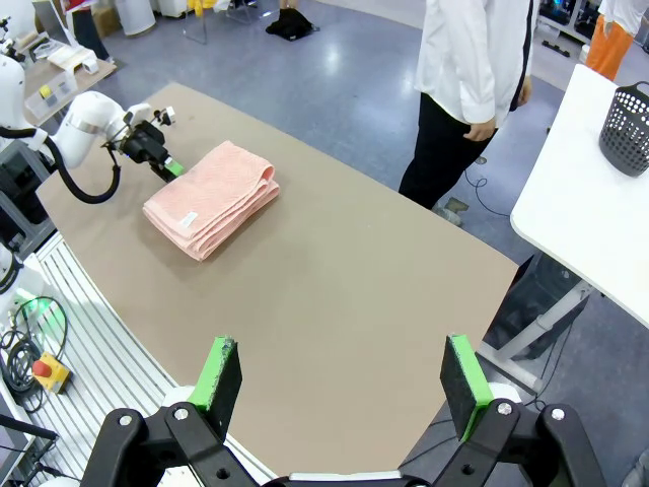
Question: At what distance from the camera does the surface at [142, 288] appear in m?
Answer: 0.69 m

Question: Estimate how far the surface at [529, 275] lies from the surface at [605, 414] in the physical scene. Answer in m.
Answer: 0.91 m

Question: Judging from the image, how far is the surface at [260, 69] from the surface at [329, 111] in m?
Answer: 0.82 m

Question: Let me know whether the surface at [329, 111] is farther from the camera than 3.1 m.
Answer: No

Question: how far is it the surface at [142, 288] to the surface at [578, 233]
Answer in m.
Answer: 1.00 m

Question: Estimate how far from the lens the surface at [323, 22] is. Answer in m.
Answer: 3.12 m

